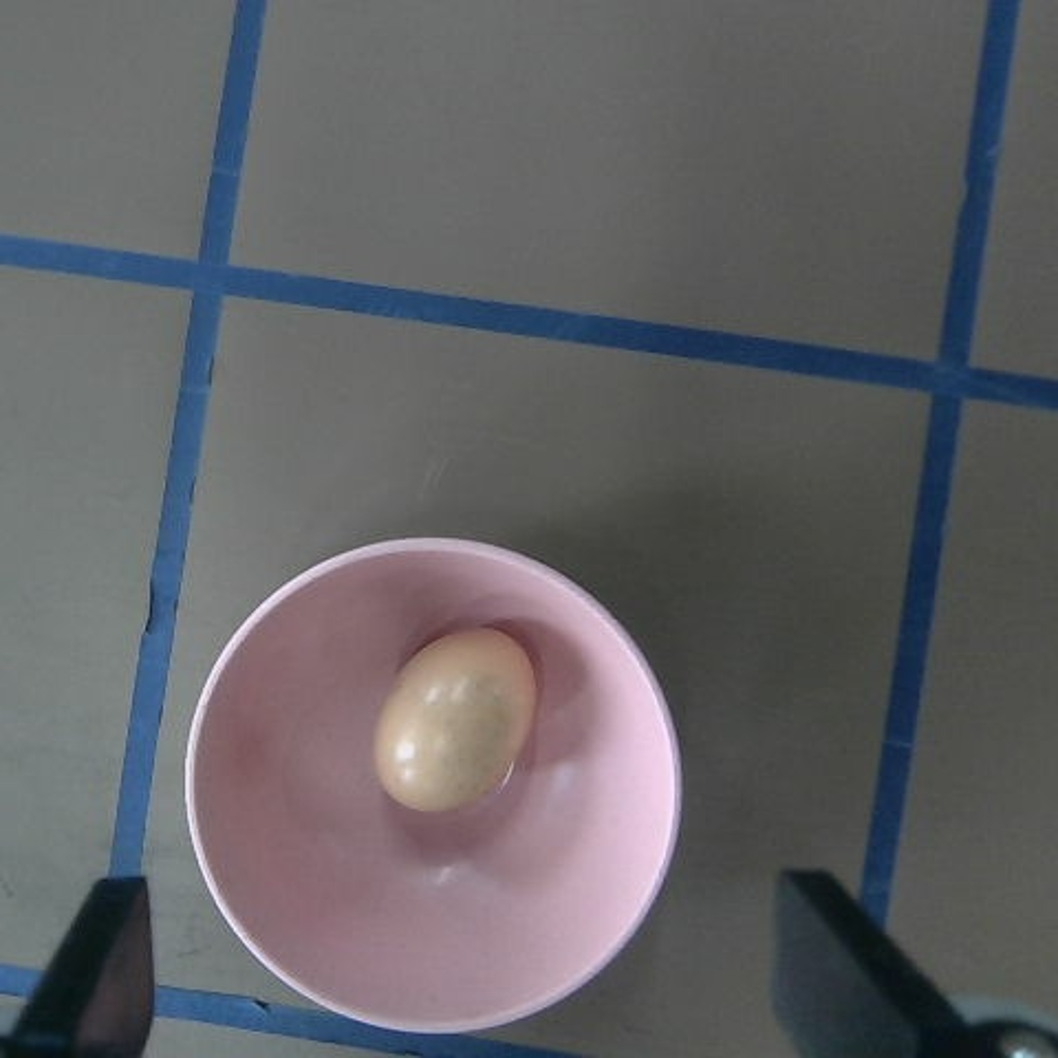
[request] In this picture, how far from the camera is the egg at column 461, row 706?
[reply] Somewhere near 29.7 centimeters.
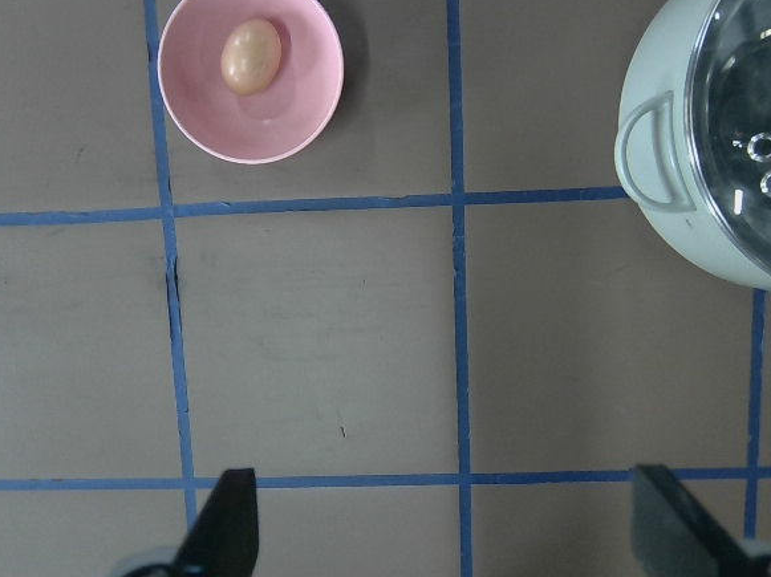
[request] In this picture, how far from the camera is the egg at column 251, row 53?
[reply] Somewhere near 45.6 centimeters.
